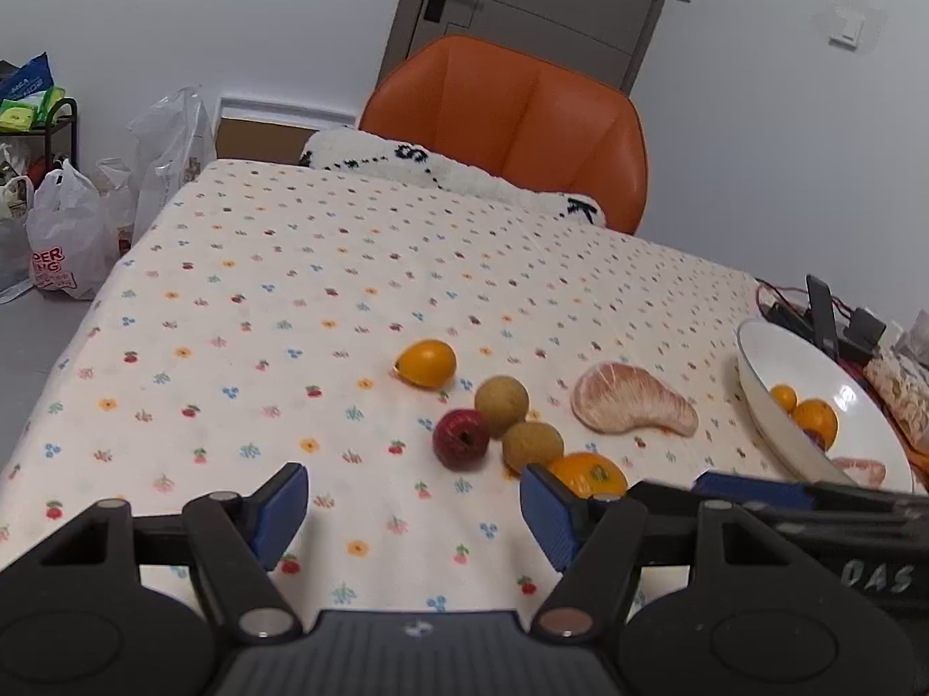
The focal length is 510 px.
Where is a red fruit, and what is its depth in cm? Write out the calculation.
Pixel: (459, 439)
Edges: (433, 448), (486, 428)
Span in the image = √((486 − 433)² + (448 − 428)²) = 57 px
Real span ≈ 2.4 cm
Depth = focal length × real span / span in the image = 510 × 2.4 / 57 = 21.5 cm
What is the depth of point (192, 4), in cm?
118.3
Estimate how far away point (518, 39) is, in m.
1.43
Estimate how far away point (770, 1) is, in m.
0.92
